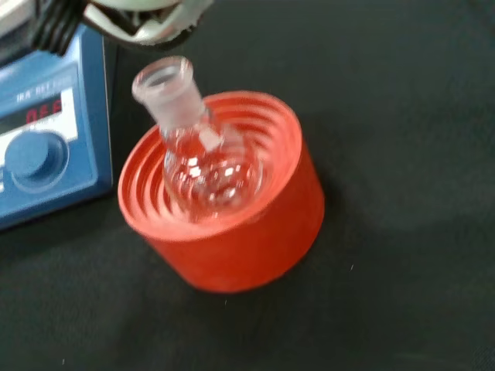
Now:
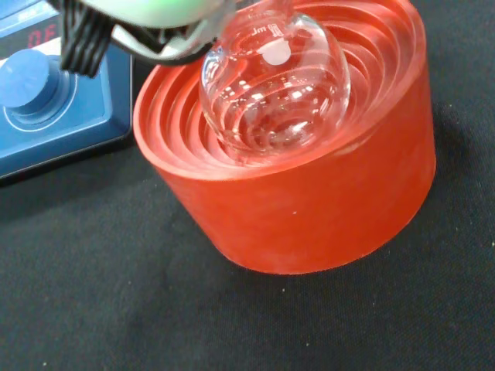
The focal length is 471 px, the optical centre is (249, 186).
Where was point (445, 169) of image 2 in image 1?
[328, 216]
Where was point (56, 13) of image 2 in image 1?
[48, 95]
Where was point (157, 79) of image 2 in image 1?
[134, 159]
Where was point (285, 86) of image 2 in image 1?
[220, 170]
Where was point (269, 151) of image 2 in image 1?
[212, 210]
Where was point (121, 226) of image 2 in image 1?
[110, 261]
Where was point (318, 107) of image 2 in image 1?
[242, 182]
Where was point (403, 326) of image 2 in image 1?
[297, 321]
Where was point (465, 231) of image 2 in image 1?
[336, 259]
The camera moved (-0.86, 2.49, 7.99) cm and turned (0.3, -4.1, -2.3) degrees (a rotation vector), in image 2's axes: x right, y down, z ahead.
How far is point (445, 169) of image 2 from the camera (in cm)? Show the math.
Same point in image 1: (328, 216)
Lens distortion: small
Without the rotation = (328, 216) rotated by (-0.3, 4.1, 2.3) degrees = (362, 223)
Parallax in x = 362 - 445 = -83 px
Pixels from centre = 362 - 249 = 113 px
Depth = (focal length * move right - pixels from centre * move ahead) / parallax = (471 * (-0.86) - 113 * 7.99) / (-83) = (-405.06 - 902.87) / (-83) = -1307.93 / (-83) = 15.8 cm
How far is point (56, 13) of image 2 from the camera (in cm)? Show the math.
Same point in image 1: (48, 95)
Lens distortion: small
Without the rotation = (48, 95) rotated by (-0.3, 4.1, 2.3) degrees = (91, 93)
Parallax in y = 93 - 13 = 80 px
Pixels from centre = 93 - 186 = -93 px
Depth = (focal length * move down - pixels from centre * move ahead) / parallax = (471 * 2.49 - (-93) * 7.99) / 80 = (1172.79 - (-743.07)) / 80 = 1915.86 / 80 = 23.9 cm
